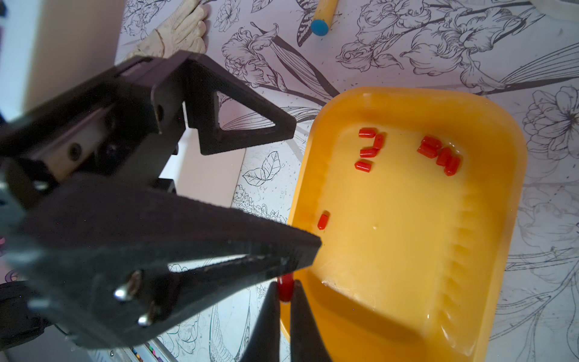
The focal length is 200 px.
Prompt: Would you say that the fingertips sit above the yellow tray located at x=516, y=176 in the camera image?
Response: No

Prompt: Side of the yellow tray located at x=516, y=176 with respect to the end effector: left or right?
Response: Right

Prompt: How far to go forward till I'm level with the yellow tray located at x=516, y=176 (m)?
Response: 0.070 m

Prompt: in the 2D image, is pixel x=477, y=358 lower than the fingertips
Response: Yes

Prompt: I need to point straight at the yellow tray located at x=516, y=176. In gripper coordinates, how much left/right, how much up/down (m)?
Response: Right 0.166 m and up 0.023 m

